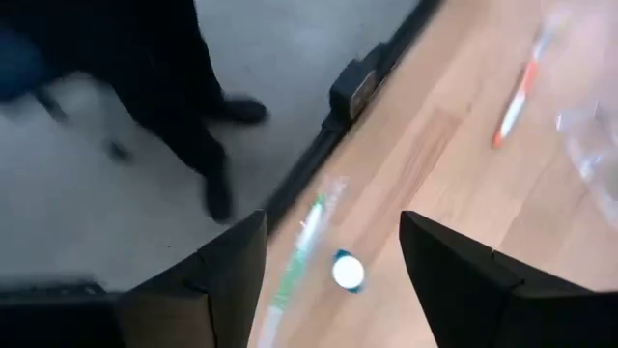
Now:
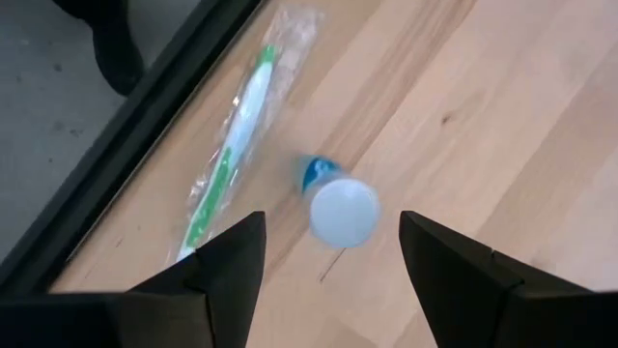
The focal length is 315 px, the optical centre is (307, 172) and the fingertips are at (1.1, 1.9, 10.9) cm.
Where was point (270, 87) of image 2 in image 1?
[321, 216]
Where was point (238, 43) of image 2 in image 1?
[304, 192]
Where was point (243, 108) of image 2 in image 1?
[307, 227]
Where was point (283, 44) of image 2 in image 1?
[327, 194]
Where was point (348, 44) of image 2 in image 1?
[362, 192]
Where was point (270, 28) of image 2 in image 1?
[321, 186]
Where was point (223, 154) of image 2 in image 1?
[296, 252]
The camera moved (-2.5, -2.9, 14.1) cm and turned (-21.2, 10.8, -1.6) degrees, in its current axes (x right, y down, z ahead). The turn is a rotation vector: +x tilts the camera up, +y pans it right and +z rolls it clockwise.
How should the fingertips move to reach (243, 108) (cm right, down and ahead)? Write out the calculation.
Match in image 1: (307, 227)
Lens distortion: small
Without the rotation = (307, 227) rotated by (21.2, -10.8, 1.6) degrees = (246, 108)
Parallax in x = 246 - 243 = 3 px, too small to triangulate
Depth by eye ~ 17.4 cm
Right of the camera = (x - centre x) * depth / focal length = (243 - 307) * 17.4 / 315 = -3.5 cm
Down from the camera = (y - centre y) * depth / focal length = (108 - 172) * 17.4 / 315 = -3.5 cm
From the fingertips = (right, down, depth) - fingertips = (-3.5, -3.5, 17.4) - (1.1, 1.9, 10.9) = (-4.6, -5.4, 6.5) cm
Between the fingers? no
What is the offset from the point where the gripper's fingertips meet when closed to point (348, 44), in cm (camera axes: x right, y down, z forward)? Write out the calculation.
Match in image 1: (362, 192)
Lens distortion: small
Without the rotation = (362, 192) rotated by (21.2, -10.8, 1.6) degrees = (304, 73)
Parallax in x = 304 - 348 = -44 px
Pixels from centre = 304 - 307 = -3 px
Depth = (focal length * move right - pixels from centre * move ahead) / parallax = (315 * (-2.5) - (-3) * 14.1) / (-44) = (-787.5 - (-42.3)) / (-44) = -745.2 / (-44) = 16.9 cm
Right of the camera = (x - centre x) * depth / focal length = (348 - 307) * 16.9 / 315 = 2.2 cm
Down from the camera = (y - centre y) * depth / focal length = (44 - 172) * 16.9 / 315 = -6.9 cm
From the fingertips = (right, down, depth) - fingertips = (2.2, -6.9, 16.9) - (1.1, 1.9, 10.9) = (1.1, -8.8, 6.0) cm
Between the fingers? no
